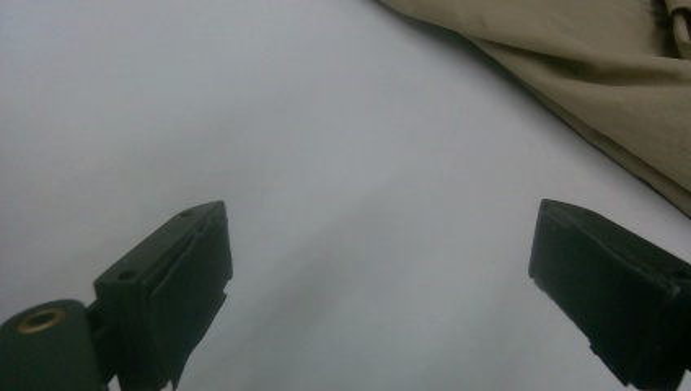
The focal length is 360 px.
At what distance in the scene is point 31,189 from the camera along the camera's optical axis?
0.151 m

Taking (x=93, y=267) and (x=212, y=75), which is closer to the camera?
(x=93, y=267)

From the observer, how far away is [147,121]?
0.177 m

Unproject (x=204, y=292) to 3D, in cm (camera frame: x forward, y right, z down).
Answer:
(7.9, -3.2, 2.2)

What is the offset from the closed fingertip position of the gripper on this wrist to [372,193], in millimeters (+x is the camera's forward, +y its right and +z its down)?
(64, 4, -9)

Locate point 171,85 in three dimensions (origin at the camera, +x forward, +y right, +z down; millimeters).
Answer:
(191, -94, -60)

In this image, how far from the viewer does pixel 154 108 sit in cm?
18.2

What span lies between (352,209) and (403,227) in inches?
1.01

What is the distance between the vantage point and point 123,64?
0.633 feet

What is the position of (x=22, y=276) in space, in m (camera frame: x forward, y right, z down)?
(0.134, -0.123, 0.031)

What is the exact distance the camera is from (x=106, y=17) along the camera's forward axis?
0.209 metres

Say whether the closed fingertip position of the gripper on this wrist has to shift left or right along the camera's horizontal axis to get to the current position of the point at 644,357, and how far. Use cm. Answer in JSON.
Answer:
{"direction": "right", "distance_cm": 4.4}

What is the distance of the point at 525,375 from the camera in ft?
0.476

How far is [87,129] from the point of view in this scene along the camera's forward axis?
170 millimetres

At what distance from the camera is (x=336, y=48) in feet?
0.747

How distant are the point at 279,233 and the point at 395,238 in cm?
5.4

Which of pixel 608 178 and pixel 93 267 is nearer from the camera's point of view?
pixel 93 267

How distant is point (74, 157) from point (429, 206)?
0.556ft

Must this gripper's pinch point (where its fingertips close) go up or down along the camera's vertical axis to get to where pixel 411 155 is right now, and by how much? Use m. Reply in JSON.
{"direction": "up", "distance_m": 0.029}

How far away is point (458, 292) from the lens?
15.8 cm

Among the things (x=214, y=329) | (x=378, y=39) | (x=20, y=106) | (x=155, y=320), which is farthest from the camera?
(x=378, y=39)

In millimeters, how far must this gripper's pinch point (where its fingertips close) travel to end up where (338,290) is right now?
51

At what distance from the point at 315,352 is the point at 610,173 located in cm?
20.1

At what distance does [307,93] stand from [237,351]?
0.138 m

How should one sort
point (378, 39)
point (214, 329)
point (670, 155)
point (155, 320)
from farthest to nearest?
1. point (378, 39)
2. point (670, 155)
3. point (214, 329)
4. point (155, 320)

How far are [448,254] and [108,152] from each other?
0.550ft

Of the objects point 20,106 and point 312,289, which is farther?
point 20,106
